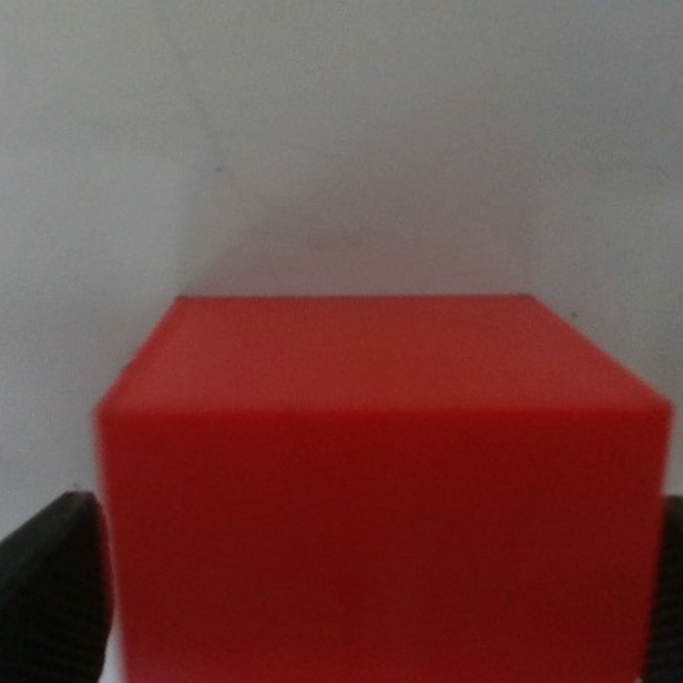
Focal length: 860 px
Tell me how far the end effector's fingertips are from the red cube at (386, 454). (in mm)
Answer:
about 38 mm
